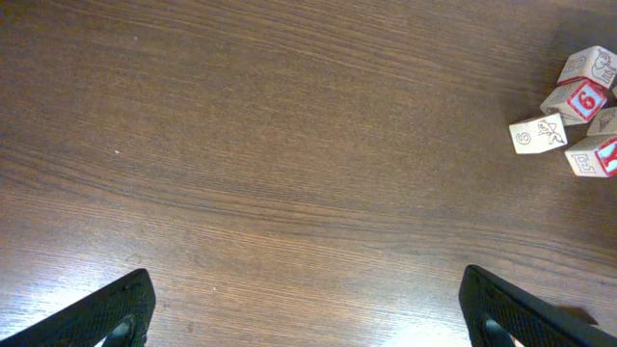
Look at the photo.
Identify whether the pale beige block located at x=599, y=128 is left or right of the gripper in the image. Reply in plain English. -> I'm going with right.
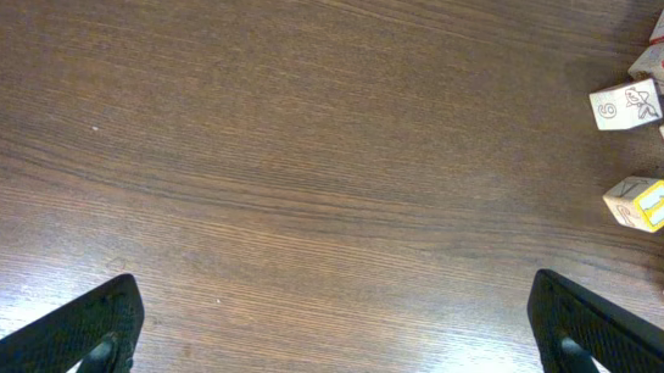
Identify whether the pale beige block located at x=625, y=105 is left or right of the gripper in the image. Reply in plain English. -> I'm going with right.
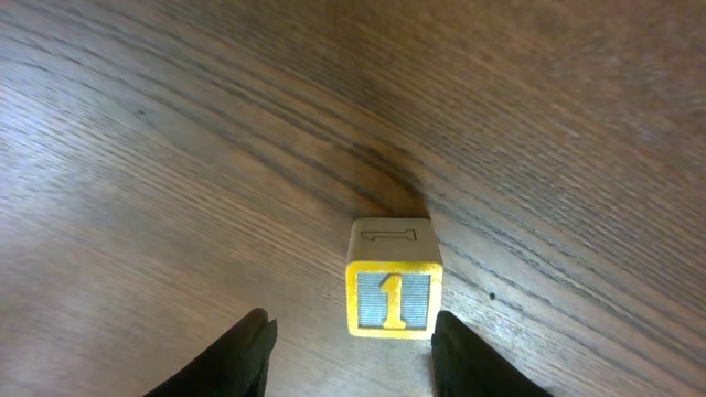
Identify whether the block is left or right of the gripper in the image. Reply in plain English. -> I'm going with right.
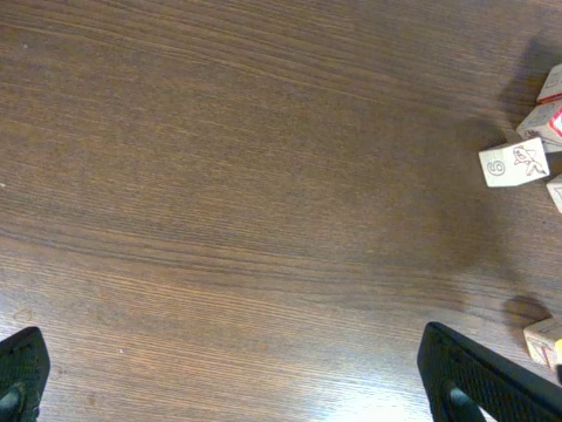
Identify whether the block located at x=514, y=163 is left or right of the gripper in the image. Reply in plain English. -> I'm going with right.
